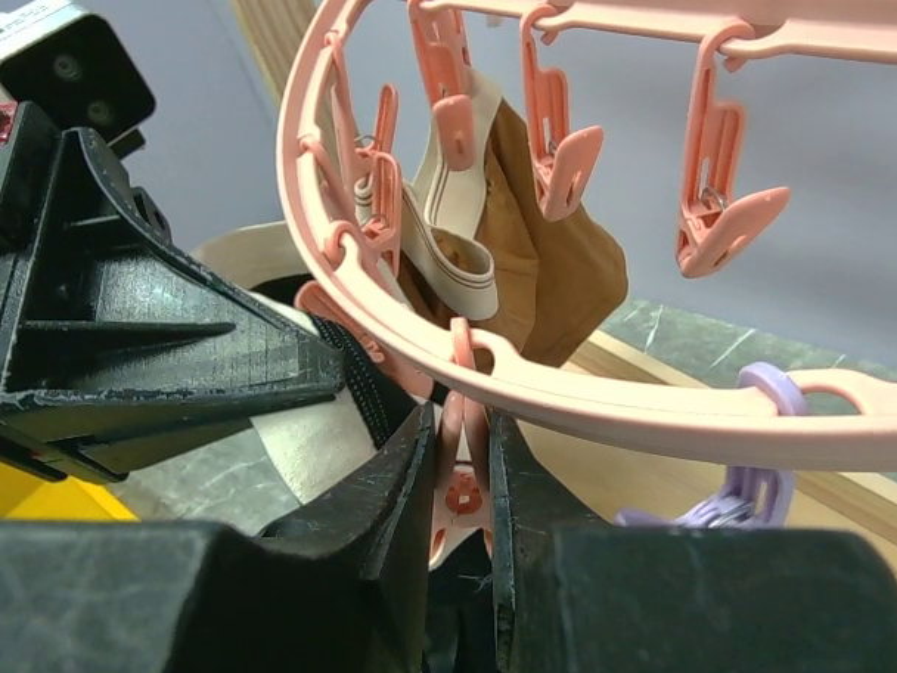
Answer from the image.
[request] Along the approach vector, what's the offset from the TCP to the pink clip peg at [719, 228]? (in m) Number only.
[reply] 0.052
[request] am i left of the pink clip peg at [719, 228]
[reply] Yes
